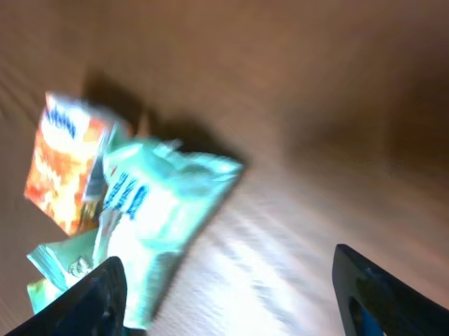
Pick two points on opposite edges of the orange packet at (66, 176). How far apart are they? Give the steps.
Actual size ≈ 7.4 cm
Endpoints: (55, 221), (86, 104)
Apparent size = √((86 - 55)² + (221 - 104)²) = 121 px
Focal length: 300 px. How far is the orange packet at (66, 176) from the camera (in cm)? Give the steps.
Distance from the camera = focal length × actual size / apparent size = 300 × 7.4 / 121 = 18.3 cm
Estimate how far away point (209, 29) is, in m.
0.159
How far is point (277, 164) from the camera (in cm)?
14.8
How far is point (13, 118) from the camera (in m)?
0.242
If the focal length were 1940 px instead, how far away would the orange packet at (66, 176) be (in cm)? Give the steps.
Distance from the camera = focal length × actual size / apparent size = 1940 × 7.4 / 121 = 118.6 cm
